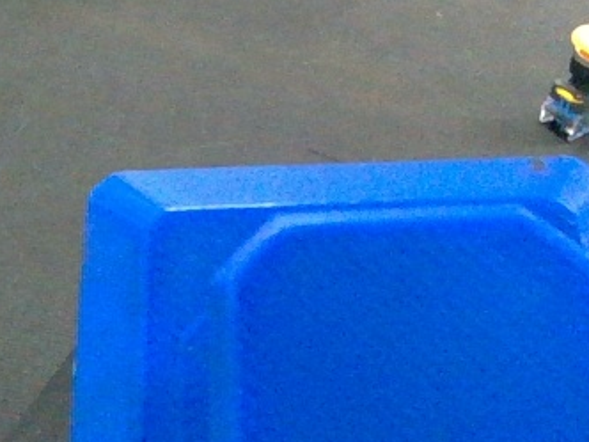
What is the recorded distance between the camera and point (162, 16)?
24.74 inches

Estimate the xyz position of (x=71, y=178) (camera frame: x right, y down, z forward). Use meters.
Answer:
(-0.147, -0.028, 0.468)

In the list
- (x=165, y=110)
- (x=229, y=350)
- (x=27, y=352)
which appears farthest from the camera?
(x=165, y=110)

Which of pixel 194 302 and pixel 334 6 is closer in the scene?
pixel 194 302

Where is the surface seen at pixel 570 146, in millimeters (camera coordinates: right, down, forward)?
(198, -54, 523)

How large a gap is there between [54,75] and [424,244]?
0.54 m

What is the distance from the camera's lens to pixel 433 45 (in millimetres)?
625

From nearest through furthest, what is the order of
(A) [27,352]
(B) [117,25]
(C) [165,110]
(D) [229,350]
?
(D) [229,350] → (A) [27,352] → (C) [165,110] → (B) [117,25]

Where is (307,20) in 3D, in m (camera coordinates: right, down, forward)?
(0.012, -0.183, 0.643)

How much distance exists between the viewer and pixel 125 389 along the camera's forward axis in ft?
0.21

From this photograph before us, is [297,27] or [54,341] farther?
[297,27]

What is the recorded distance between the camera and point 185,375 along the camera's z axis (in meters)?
0.06

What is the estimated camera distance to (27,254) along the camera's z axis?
0.42 metres

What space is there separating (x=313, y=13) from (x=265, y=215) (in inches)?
24.33

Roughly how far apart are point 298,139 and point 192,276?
0.45 m

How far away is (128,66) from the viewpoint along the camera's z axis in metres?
0.57

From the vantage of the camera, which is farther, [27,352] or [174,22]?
[174,22]

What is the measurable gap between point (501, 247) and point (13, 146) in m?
0.47

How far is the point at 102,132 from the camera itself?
504mm

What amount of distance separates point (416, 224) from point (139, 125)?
1.549ft

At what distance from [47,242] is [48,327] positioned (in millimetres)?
64

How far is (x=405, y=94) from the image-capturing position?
1.850ft

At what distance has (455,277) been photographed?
0.06 meters
